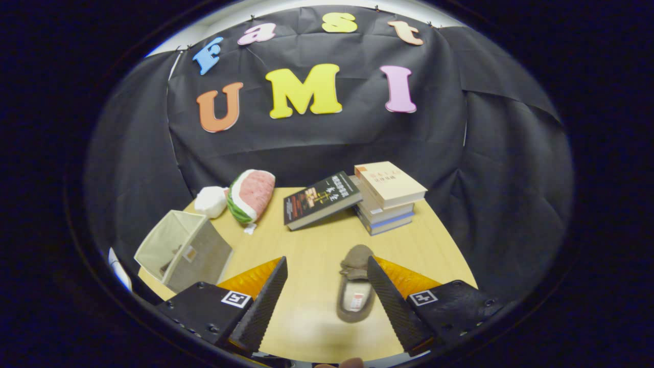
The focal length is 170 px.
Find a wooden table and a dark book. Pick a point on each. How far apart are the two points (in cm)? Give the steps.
Wooden table: at (317, 245), depth ~ 44.9 cm
Dark book: at (321, 199), depth ~ 52.5 cm
Offset in the image plane ~ 14.9 cm
Depth offset = 52.5 - 44.9 = 7.6 cm
Distance = sqrt(offset in the image plane**2 + depth offset**2) = sqrt(14.9**2 + 7.6**2) = 16.7 cm
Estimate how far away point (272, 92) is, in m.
0.638
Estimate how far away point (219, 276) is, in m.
0.301
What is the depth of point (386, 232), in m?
0.481
